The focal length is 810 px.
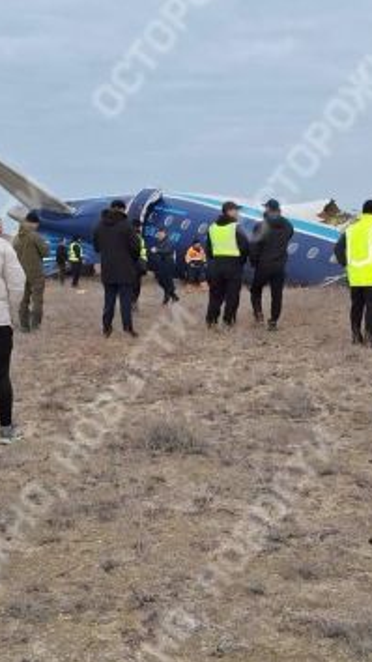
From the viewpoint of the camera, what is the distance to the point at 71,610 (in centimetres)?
410

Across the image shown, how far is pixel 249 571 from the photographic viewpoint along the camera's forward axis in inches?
181

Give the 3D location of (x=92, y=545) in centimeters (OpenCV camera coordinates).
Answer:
(-58, 132, 495)

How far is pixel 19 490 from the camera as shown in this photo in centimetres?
594

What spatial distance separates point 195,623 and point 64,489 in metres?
2.22

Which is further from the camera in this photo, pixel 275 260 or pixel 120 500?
pixel 275 260

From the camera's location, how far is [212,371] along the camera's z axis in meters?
10.1

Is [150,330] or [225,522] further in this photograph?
[150,330]

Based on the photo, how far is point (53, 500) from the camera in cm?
572

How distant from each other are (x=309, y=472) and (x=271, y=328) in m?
6.66

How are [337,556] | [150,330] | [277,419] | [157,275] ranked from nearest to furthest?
1. [337,556]
2. [277,419]
3. [150,330]
4. [157,275]

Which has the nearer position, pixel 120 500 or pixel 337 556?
pixel 337 556

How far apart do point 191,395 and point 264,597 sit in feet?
15.7

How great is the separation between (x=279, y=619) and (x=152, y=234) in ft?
71.3

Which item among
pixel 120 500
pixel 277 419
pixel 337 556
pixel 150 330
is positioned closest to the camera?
pixel 337 556

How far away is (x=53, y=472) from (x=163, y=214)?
19602 millimetres

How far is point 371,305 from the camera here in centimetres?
1118

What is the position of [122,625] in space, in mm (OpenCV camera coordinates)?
(-317, 1463, 3949)

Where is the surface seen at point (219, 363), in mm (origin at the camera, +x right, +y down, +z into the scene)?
(440, 431, 10593)

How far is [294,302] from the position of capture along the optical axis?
17.5m

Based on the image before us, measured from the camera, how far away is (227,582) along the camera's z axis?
4.45m

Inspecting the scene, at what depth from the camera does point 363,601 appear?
4180 mm

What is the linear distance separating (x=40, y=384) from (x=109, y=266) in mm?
2608
